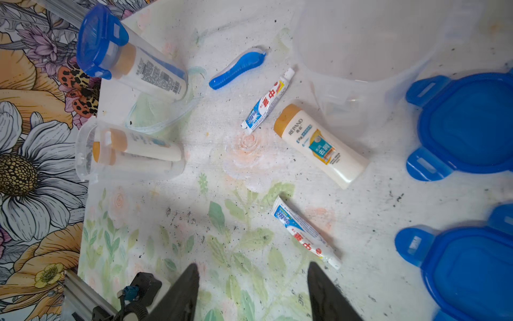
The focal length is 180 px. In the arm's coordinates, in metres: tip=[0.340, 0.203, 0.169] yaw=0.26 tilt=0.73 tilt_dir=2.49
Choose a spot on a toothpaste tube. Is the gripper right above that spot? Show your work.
Toothpaste tube: pixel (296, 225)
Where the gripper would land: (311, 219)
Offset right in the picture: about -0.016 m
Offset up in the picture: about -0.006 m
Picture right, in the arm's axes = (cos(yaw), sin(yaw)) = (cos(0.26), sin(0.26)) = (0.966, 0.257)
Picture up, in the arm's axes = (-sin(yaw), cos(yaw)) = (-0.257, 0.966)
Move = offset right * picture right + offset up * picture up = -0.016 * (0.966, 0.257) + (-0.006) * (-0.257, 0.966) = (-0.014, -0.010) m
Goal = tip + move = (0.340, 0.203) + (-0.014, -0.010) = (0.326, 0.193) m
Length of the move = sqrt((-0.014)^2 + (-0.010)^2) = 0.017 m
Lined up (within 0.02 m)? 0.017 < 0.02, so yes
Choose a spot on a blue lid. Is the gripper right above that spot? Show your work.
Blue lid: pixel (102, 34)
Where the gripper would land: (311, 219)
Offset right in the picture: about -0.228 m
Offset up in the picture: about 0.223 m
Picture right, in the arm's axes = (cos(yaw), sin(yaw)) = (cos(0.26), sin(0.26)) = (0.966, 0.257)
Picture up, in the arm's axes = (-sin(yaw), cos(yaw)) = (-0.257, 0.966)
Move = offset right * picture right + offset up * picture up = -0.228 * (0.966, 0.257) + 0.223 * (-0.257, 0.966) = (-0.278, 0.157) m
Goal = tip + move = (0.340, 0.203) + (-0.278, 0.157) = (0.062, 0.360) m
Length of the move = sqrt((-0.278)^2 + 0.157^2) = 0.319 m
Lined up (within 0.02 m)? 0.319 >= 0.02, so no
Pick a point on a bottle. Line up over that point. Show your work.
Bottle: pixel (300, 130)
Where the gripper would land: (311, 219)
Offset right in the picture: about -0.007 m
Offset up in the picture: about 0.105 m
Picture right, in the arm's axes = (cos(yaw), sin(yaw)) = (cos(0.26), sin(0.26)) = (0.966, 0.257)
Picture up, in the arm's axes = (-sin(yaw), cos(yaw)) = (-0.257, 0.966)
Move = offset right * picture right + offset up * picture up = -0.007 * (0.966, 0.257) + 0.105 * (-0.257, 0.966) = (-0.034, 0.100) m
Goal = tip + move = (0.340, 0.203) + (-0.034, 0.100) = (0.306, 0.303) m
Length of the move = sqrt((-0.034)^2 + 0.100^2) = 0.106 m
Lined up already (within 0.02 m)? 0.106 >= 0.02, so no
